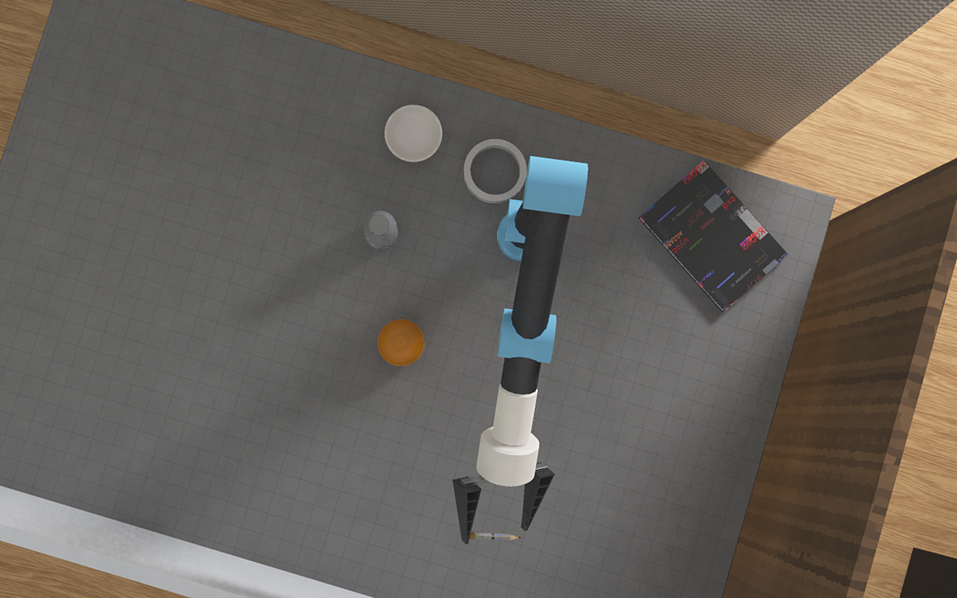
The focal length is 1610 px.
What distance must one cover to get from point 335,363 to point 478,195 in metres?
0.335

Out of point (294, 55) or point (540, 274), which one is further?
point (294, 55)

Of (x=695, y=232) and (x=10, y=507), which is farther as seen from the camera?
(x=695, y=232)

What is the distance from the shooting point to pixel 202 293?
244.1cm

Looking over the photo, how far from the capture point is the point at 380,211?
2377 millimetres

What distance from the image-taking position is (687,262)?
245.0cm

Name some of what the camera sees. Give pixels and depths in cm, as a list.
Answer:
- pencil (493, 536): 209.4 cm
- book (713, 236): 245.4 cm

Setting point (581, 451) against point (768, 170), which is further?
point (768, 170)

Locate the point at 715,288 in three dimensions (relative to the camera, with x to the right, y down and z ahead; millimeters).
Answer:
(361, -16, 2448)

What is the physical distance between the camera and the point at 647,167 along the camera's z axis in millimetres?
2477

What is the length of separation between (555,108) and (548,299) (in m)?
1.378

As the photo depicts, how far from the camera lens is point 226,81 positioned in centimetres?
246.7

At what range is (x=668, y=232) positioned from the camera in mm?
2452

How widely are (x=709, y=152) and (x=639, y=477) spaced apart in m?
1.000

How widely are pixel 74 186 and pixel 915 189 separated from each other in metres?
1.239

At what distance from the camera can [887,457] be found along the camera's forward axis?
78.35 inches

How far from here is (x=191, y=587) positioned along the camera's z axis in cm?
202.2

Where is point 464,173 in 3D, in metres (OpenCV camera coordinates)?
(-0.021, -0.191, 2.443)
